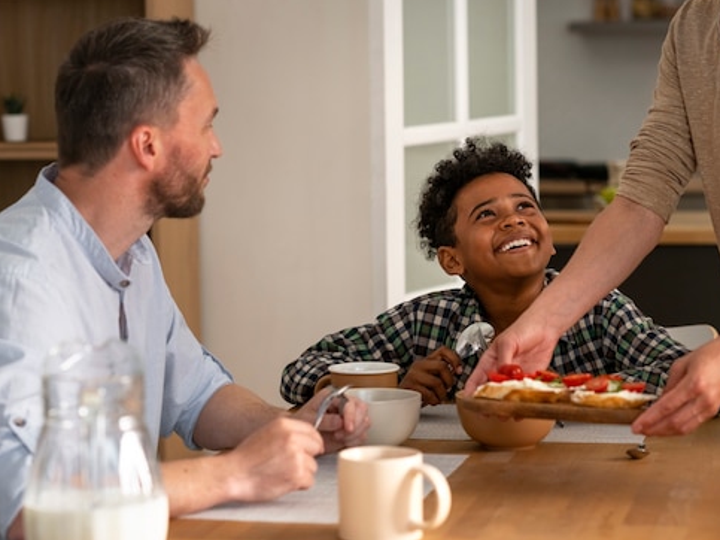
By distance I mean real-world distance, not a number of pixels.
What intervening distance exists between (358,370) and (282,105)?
6.84 ft

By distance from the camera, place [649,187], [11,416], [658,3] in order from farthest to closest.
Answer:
[658,3] > [649,187] > [11,416]

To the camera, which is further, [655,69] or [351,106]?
[655,69]

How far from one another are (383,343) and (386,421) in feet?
1.98

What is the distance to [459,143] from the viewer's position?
4.06 meters

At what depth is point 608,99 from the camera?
29.3ft

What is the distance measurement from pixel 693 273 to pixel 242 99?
1460mm

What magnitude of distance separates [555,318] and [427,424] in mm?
242

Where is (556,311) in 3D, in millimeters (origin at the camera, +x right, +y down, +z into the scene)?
(282, 59, 2063)

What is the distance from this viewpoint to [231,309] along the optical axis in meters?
4.18

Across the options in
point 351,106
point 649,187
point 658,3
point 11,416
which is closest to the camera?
point 11,416

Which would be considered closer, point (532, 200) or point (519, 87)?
point (532, 200)

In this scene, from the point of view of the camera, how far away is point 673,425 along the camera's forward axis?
1.62m

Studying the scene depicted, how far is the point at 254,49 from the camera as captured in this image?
4061 mm

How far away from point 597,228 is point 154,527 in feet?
3.56

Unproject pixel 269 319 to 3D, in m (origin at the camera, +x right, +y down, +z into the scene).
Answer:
(-0.26, 0.14, 4.13)

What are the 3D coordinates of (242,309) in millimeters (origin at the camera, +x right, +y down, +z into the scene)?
(-339, 114, 4167)

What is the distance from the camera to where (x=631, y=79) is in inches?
350

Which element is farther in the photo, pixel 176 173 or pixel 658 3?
pixel 658 3

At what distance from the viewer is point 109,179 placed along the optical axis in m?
1.83

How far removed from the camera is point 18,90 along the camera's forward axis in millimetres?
4513

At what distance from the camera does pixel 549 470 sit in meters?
1.78

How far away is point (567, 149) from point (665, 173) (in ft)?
22.5
